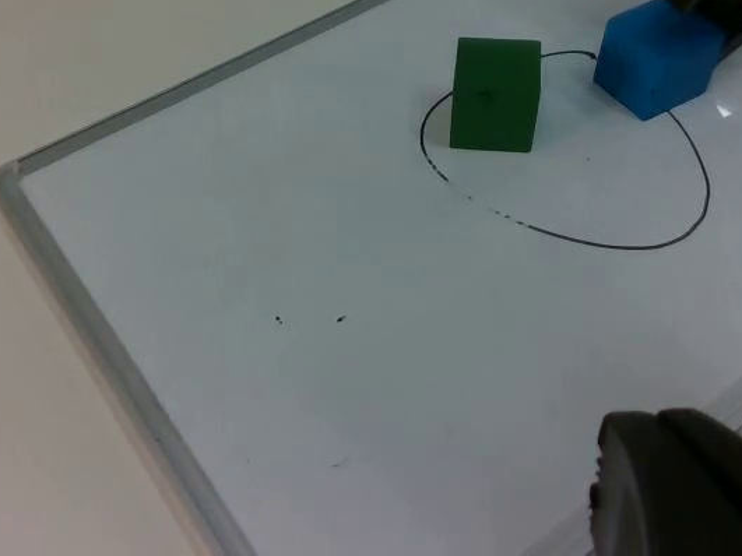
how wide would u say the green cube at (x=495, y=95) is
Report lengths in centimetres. about 5.1 centimetres
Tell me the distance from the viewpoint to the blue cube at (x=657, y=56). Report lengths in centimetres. about 51.1 centimetres
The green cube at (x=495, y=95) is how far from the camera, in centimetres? about 50.4 centimetres
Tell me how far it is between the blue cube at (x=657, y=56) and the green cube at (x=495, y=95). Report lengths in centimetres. about 10.0 centimetres
